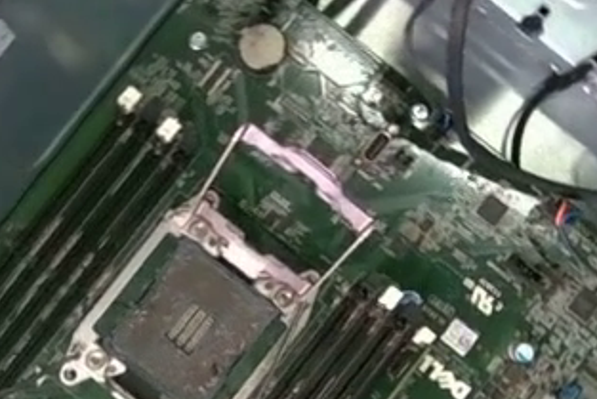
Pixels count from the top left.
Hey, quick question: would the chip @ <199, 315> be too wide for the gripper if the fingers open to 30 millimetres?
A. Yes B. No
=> A. Yes
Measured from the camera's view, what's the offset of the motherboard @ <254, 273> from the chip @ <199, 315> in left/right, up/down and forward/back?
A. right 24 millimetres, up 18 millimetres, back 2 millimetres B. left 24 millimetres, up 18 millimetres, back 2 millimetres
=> A. right 24 millimetres, up 18 millimetres, back 2 millimetres
